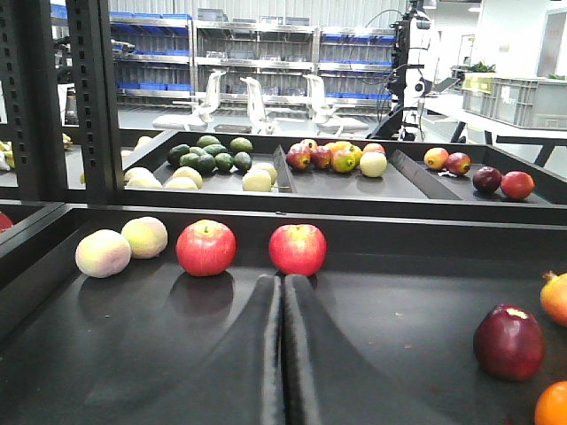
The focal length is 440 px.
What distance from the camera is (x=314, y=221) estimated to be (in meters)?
0.83

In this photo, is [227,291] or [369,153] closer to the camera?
[227,291]

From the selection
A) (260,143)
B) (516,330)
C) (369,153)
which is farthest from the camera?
(260,143)

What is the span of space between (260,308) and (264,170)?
1045mm

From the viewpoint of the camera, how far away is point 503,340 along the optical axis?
0.50 m

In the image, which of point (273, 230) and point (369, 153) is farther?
point (369, 153)

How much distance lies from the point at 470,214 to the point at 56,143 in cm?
86.3

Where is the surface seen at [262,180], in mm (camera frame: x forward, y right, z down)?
(1074, -41, -46)

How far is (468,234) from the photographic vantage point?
2.739 feet

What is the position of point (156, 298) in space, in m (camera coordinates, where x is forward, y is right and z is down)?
(0.671, -0.187, 0.152)

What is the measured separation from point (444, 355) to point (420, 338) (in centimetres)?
4.1

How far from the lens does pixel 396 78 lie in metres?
2.38

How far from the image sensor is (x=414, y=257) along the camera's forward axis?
847 mm

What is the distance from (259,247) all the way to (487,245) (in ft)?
1.43

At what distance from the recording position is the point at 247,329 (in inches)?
3.43

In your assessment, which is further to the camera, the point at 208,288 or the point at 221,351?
the point at 208,288

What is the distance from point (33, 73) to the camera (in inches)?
32.42

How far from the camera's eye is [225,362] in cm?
7.6

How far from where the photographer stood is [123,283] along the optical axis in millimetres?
708

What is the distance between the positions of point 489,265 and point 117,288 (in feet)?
2.18

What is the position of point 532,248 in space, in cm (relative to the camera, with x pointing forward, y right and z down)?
(84.1, 48.3, 9.5)

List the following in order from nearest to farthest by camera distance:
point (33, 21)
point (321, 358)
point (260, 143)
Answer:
point (321, 358), point (33, 21), point (260, 143)

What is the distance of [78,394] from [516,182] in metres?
1.11
